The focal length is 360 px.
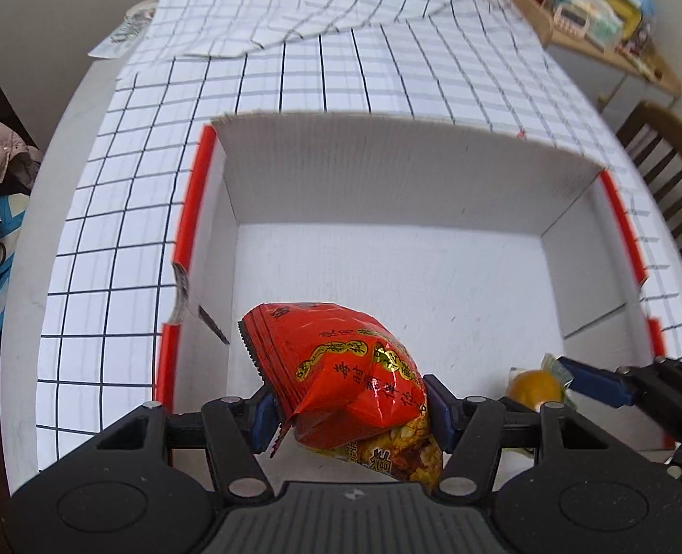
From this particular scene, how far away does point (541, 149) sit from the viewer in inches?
8.07

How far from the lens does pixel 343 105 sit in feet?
1.152

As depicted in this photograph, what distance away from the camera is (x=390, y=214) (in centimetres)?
27.5

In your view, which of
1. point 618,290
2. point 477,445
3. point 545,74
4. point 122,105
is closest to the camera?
point 477,445

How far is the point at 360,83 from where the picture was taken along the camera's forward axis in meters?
0.371

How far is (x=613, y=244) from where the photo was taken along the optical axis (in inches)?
7.87

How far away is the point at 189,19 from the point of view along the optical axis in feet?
1.376

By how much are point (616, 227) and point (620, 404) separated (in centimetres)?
12.7

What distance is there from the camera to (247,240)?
0.273m

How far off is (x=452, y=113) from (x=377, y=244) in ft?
0.674

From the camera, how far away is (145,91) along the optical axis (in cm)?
34.5

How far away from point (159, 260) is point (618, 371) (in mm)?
325

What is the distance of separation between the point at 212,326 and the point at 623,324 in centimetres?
26.6

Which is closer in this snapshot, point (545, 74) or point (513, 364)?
point (513, 364)

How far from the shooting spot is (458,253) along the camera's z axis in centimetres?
28.4

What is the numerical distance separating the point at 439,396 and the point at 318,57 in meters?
0.425

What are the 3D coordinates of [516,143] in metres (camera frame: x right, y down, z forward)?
(0.114, -0.089, 0.204)

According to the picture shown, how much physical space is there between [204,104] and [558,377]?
0.406m

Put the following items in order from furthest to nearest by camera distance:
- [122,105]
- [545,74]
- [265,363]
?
[545,74] → [122,105] → [265,363]

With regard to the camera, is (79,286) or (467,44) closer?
(79,286)

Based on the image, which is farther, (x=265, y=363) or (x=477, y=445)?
(x=265, y=363)

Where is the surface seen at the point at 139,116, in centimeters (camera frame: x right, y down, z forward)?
(-22.7, -18.4, 33.0)

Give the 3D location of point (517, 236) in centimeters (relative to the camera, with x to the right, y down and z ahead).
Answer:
(16.0, -3.8, 29.7)
